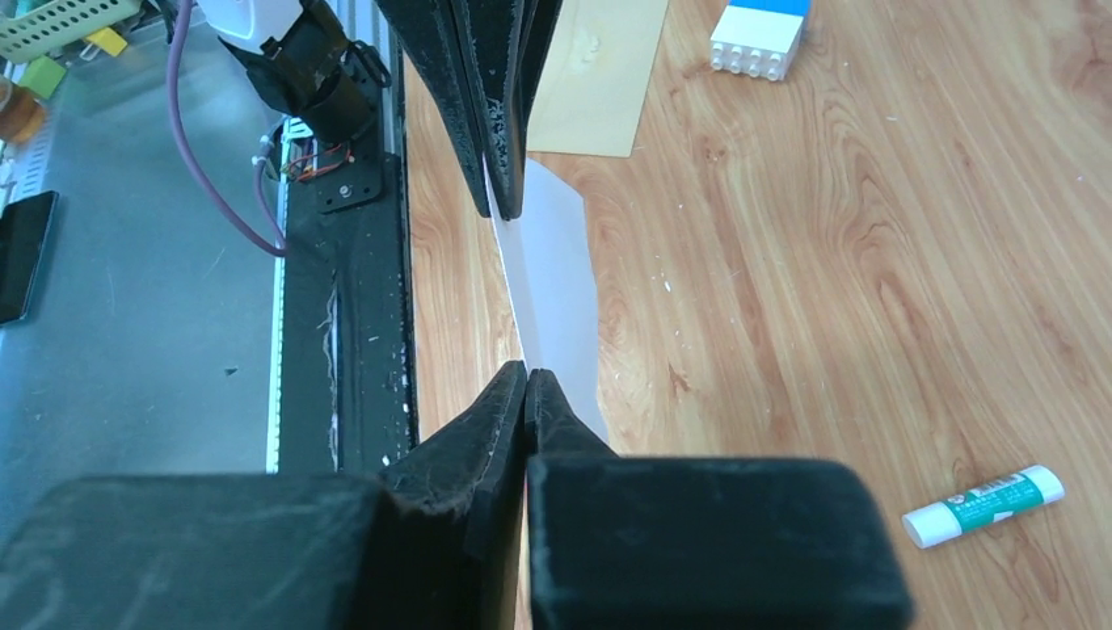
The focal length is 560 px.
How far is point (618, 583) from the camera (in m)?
0.030
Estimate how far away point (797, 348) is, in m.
0.391
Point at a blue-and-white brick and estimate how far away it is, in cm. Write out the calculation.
Position in the image: (758, 32)
Opposite edges: (717, 25), (798, 42)
Span in pixels = √((798 − 717)² + (42 − 25)²) = 83 px
Real span ≈ 6.7 cm
Depth = focal length × real span ÷ span in pixels = 560 × 6.7 ÷ 83 = 45.2 cm
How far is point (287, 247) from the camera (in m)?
0.540
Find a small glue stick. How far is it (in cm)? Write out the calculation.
Position in the image: (1028, 488)
Opposite edges: (908, 533), (1057, 479)
Span in pixels = √((1057 − 908)² + (533 − 479)²) = 158 px
Real span ≈ 8.5 cm
Depth = focal length × real span ÷ span in pixels = 560 × 8.5 ÷ 158 = 30.1 cm
